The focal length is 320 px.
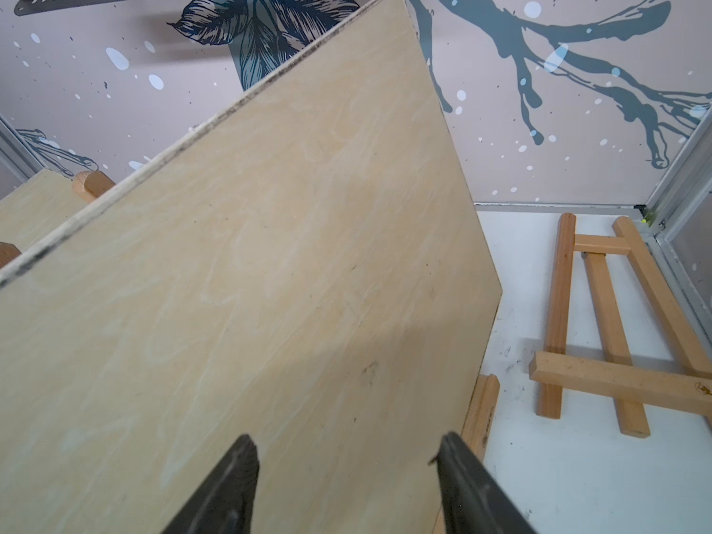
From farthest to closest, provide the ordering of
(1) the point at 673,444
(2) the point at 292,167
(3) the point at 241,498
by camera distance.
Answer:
(1) the point at 673,444 > (2) the point at 292,167 > (3) the point at 241,498

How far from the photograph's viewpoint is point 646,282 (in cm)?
39.7

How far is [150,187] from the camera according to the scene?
0.107 meters

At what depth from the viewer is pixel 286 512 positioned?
0.483 ft

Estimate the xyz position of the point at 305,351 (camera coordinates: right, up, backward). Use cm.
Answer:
(-2.5, -3.9, -15.7)

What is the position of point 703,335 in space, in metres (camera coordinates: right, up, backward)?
(0.442, -0.082, -0.420)

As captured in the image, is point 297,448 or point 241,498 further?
point 297,448

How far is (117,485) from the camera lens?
10.0 cm

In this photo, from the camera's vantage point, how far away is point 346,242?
0.180 meters

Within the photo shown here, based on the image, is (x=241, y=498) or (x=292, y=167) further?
(x=292, y=167)

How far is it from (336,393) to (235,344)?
67mm

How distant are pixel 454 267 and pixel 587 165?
377mm

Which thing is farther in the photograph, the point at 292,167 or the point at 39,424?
the point at 292,167

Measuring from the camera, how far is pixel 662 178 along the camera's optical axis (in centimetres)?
49.2

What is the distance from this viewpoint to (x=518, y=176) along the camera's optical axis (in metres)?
0.534

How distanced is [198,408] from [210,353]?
19mm

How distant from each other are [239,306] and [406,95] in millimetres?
180

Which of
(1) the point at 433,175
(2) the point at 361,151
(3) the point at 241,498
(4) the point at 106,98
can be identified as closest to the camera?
(3) the point at 241,498

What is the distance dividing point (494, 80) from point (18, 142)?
92.3 centimetres

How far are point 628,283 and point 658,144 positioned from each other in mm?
197

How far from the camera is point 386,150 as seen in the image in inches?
8.21

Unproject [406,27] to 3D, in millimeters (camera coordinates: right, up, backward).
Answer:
(35, 159, -228)

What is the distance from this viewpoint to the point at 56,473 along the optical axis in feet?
0.292
